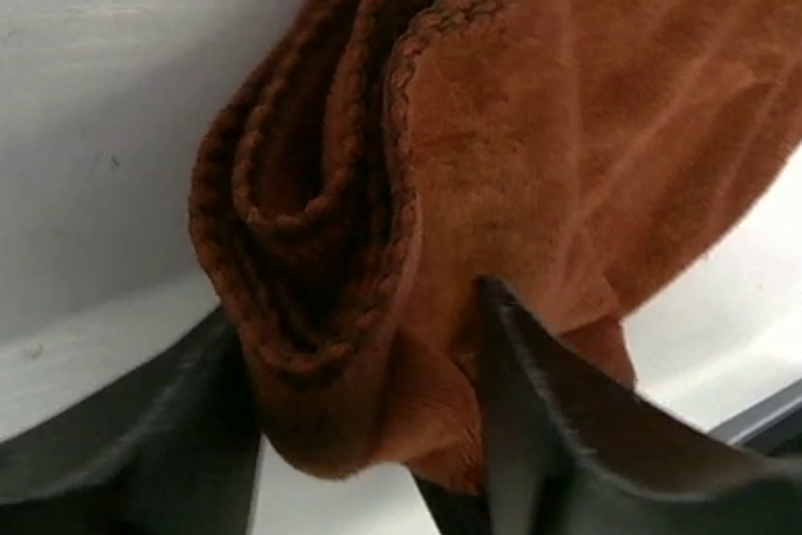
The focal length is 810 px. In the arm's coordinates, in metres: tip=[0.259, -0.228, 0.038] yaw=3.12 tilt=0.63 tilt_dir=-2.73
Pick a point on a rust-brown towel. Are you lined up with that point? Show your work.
Rust-brown towel: pixel (578, 51)
Going straight down, the gripper lands at: (377, 286)
Error right in the image ~ 0.055 m
Error up in the image ~ 0.029 m
Image right, in the arm's axes = (cos(yaw), sin(yaw)) = (cos(3.12), sin(3.12)) = (-1.000, 0.022)
Image up, in the arm's axes = (-sin(yaw), cos(yaw)) = (-0.022, -1.000)
Move = error right * image right + error up * image up = 0.055 * (-1.000, 0.022) + 0.029 * (-0.022, -1.000) = (-0.056, -0.028) m
Target = tip + move = (0.259, -0.228) + (-0.056, -0.028) = (0.203, -0.256) m
Length of the move = sqrt((-0.056)**2 + (-0.028)**2) = 0.063 m
Lined up (within 0.02 m)? 0.063 >= 0.02, so no
